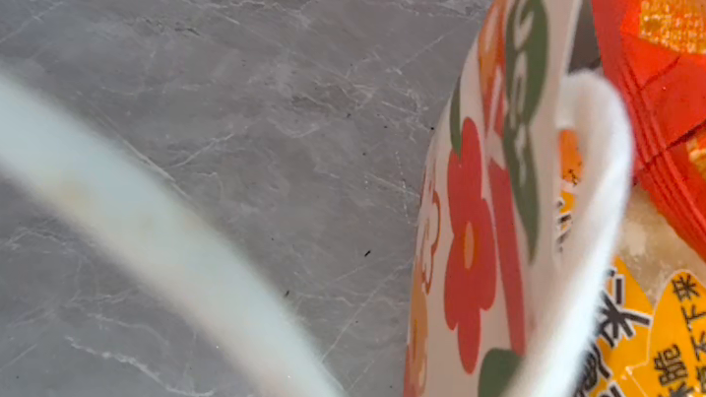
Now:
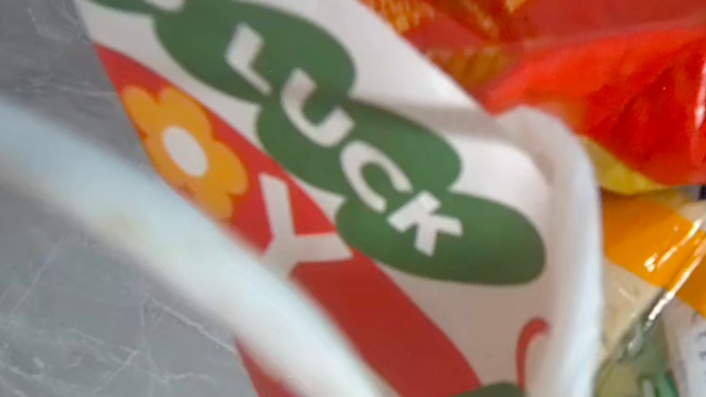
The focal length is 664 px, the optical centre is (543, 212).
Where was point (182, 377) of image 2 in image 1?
out of view
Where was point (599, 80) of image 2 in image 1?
moved
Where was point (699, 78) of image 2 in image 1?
moved
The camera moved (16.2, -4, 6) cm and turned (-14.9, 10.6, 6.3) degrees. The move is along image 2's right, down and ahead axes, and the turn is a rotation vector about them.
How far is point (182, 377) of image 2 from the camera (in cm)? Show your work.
Same point in image 1: out of view, so can't triangulate
Depth by eye ~ 28.9 cm
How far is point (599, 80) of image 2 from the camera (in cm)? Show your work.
Same point in image 1: it moved, so can't triangulate
Depth by eye ~ 9.1 cm
